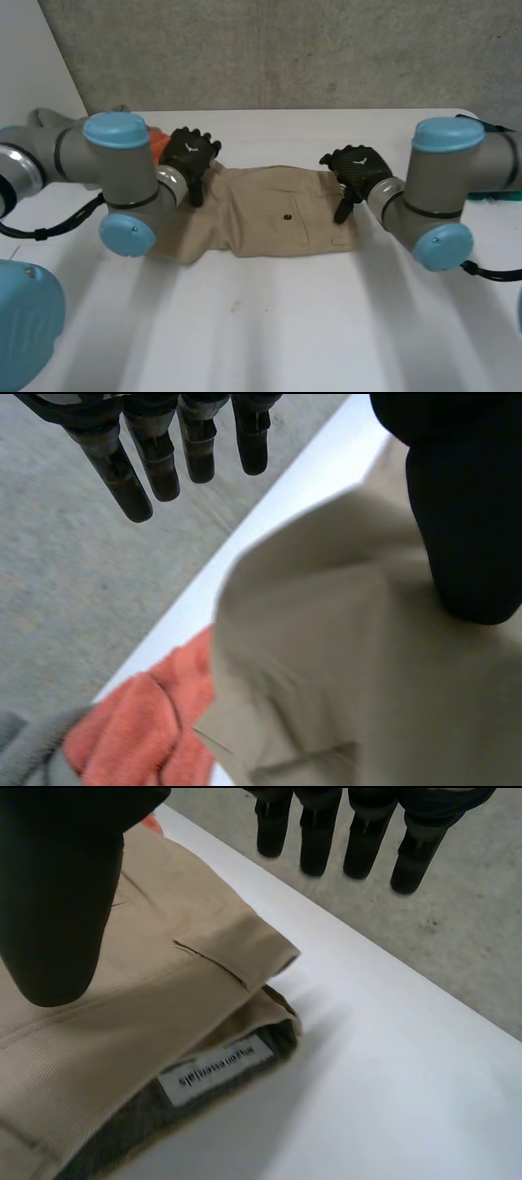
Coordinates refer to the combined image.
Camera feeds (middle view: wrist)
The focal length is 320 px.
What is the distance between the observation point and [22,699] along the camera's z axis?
0.456m

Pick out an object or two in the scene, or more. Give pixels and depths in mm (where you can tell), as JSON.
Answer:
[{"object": "grey cloth", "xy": [25, 754], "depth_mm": 259}, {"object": "orange cloth", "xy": [138, 729], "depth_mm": 255}, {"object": "khaki cloth", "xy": [351, 663]}]

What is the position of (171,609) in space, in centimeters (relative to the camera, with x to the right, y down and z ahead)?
(-14.8, 2.8, 52.8)

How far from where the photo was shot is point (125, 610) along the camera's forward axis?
19.87 inches

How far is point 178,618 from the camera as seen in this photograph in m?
0.501

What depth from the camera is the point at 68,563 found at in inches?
18.09

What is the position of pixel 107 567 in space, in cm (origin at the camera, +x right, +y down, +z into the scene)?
(-23.5, -3.8, 48.5)

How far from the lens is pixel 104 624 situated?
1.617ft

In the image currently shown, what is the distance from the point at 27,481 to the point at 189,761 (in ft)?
1.386

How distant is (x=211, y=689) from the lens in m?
0.269

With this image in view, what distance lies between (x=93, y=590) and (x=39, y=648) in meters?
0.108

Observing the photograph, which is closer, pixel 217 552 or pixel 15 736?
pixel 15 736

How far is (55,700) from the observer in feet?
1.559

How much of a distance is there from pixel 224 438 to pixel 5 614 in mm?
424

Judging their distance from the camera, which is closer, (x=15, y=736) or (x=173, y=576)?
(x=15, y=736)

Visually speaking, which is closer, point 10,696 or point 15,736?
point 15,736

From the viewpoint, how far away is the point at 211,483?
543mm

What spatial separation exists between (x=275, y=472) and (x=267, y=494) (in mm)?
48
